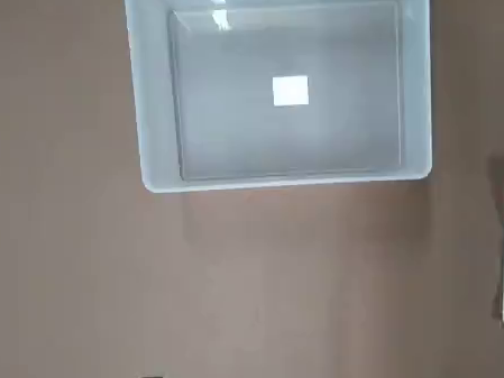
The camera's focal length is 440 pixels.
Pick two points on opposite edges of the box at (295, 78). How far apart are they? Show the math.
True size: about 32.7 cm
Endpoints: (134, 81), (429, 76)
Apparent size = sqrt((429 - 134)^2 + (81 - 76)^2) = 295 px
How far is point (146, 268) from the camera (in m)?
0.599
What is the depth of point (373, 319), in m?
0.606
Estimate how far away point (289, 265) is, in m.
0.598
